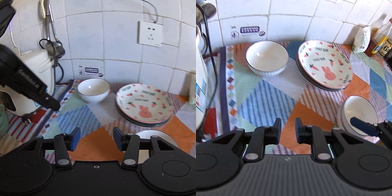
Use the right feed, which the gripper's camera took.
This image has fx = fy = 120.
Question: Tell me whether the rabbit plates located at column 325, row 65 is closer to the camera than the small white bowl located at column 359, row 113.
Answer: No.

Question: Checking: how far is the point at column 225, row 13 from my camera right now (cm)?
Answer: 24.3 centimetres.

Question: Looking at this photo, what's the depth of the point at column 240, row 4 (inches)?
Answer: 9.3 inches.

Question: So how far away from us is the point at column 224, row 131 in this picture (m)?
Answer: 0.261 metres.

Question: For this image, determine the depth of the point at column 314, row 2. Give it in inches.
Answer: 11.6 inches.

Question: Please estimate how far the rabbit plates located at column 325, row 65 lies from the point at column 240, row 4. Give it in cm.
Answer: 32.7 centimetres.

